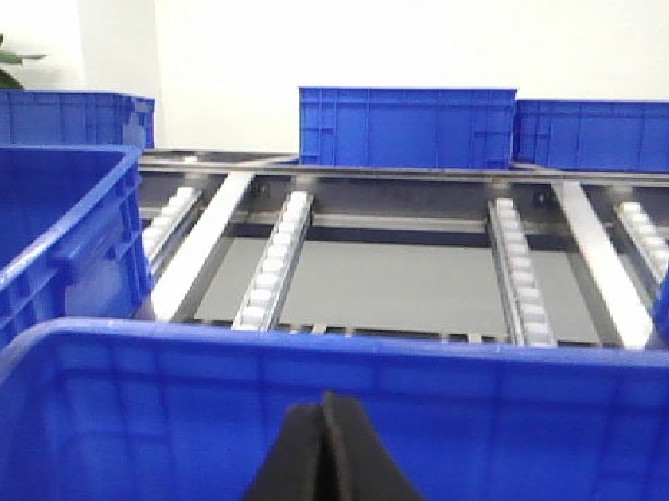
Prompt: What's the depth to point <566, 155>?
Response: About 1547 millimeters.

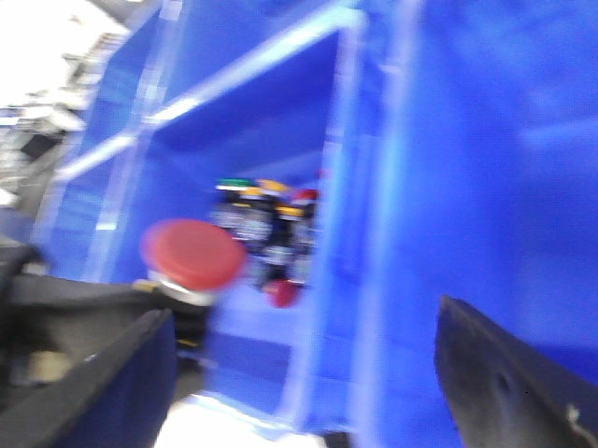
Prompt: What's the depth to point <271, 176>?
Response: About 620 millimeters.

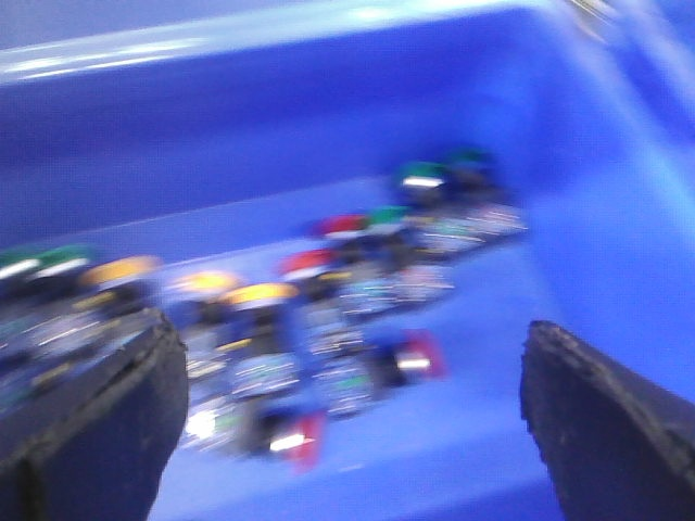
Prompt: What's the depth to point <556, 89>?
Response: About 344 millimeters.

